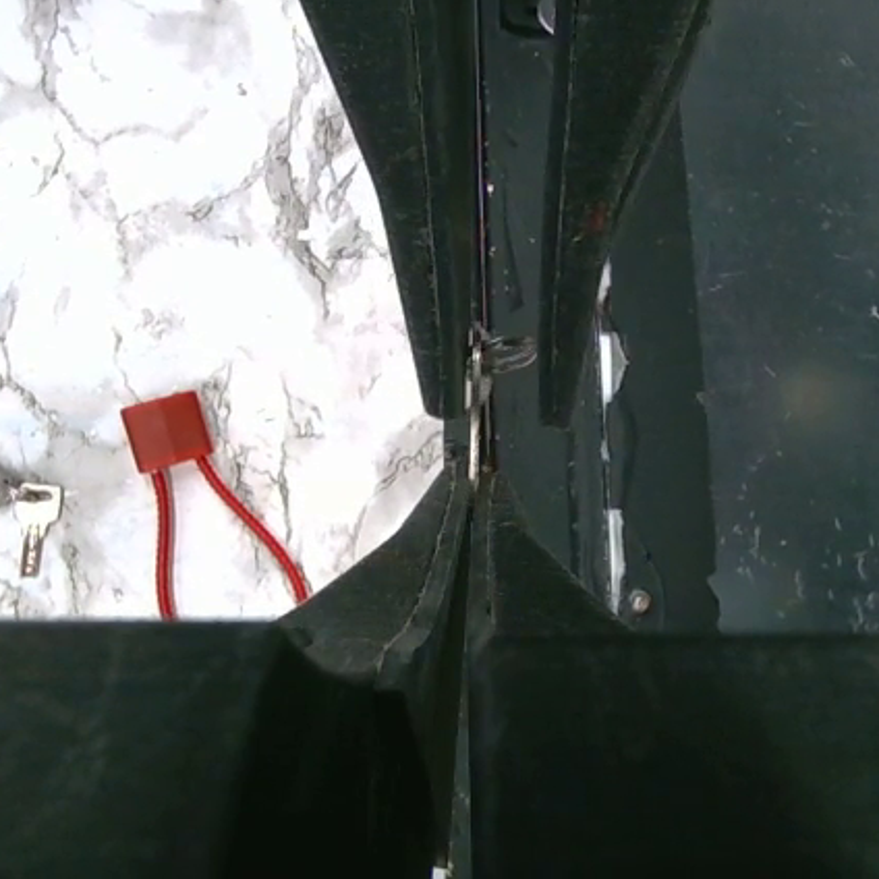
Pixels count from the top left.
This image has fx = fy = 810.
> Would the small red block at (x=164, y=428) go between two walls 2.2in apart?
yes
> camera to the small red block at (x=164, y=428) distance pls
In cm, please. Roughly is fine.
36cm
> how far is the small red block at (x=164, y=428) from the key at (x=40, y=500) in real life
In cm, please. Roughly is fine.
6cm
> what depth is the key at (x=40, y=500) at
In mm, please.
358mm
